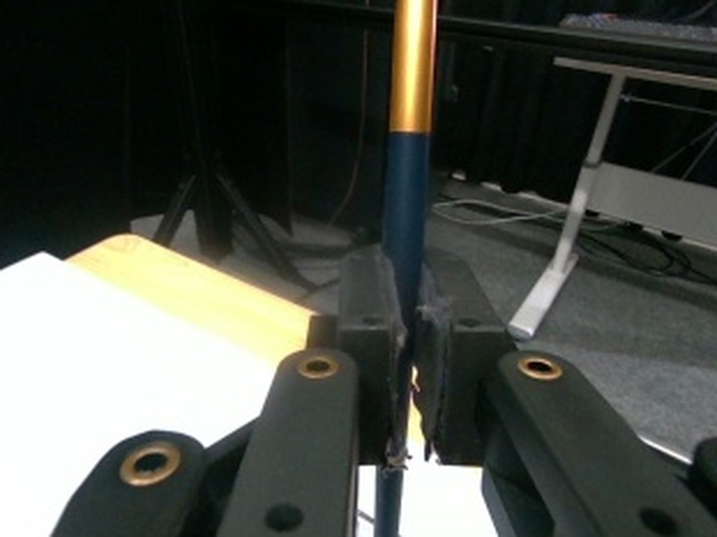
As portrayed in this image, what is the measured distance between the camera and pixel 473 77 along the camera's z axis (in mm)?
1921

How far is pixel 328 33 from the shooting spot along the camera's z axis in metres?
1.275

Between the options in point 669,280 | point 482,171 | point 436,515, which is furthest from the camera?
point 482,171

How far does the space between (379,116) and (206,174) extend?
1.718 feet

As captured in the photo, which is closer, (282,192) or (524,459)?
(524,459)

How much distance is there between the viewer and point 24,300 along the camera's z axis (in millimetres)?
451

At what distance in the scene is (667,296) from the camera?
1.609 m

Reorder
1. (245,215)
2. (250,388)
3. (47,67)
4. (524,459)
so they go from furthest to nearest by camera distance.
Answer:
1. (245,215)
2. (47,67)
3. (250,388)
4. (524,459)

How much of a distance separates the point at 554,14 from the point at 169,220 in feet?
4.584

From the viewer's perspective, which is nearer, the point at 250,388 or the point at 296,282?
the point at 250,388

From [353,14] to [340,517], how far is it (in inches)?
40.99

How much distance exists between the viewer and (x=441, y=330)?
0.080m

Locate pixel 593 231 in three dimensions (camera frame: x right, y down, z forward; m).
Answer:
(0.898, -0.141, 1.925)

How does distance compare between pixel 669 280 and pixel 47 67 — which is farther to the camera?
pixel 669 280

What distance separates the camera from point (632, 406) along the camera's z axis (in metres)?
1.232

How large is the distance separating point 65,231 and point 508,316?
1209mm

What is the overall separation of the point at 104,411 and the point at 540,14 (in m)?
1.797

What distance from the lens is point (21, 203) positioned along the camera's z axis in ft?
3.460

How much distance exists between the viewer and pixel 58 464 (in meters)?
0.319

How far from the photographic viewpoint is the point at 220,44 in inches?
52.32

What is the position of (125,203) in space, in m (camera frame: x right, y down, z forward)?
(-0.624, -0.173, 1.329)

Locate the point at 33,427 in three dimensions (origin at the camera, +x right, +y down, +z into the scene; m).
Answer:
(-0.225, 0.110, 0.340)

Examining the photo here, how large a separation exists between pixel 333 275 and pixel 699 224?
1.048 meters
